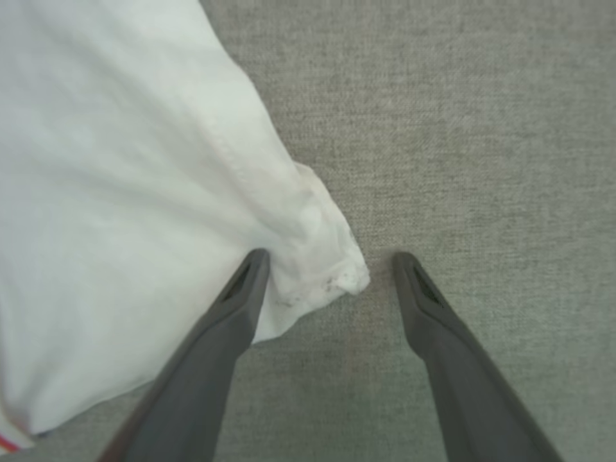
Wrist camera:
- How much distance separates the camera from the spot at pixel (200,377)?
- about 67 millimetres
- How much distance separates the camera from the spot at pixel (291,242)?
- about 95 millimetres
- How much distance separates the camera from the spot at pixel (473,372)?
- about 63 millimetres
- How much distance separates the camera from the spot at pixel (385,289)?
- about 98 millimetres
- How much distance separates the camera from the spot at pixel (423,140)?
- about 91 millimetres
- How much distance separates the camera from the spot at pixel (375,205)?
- about 93 millimetres
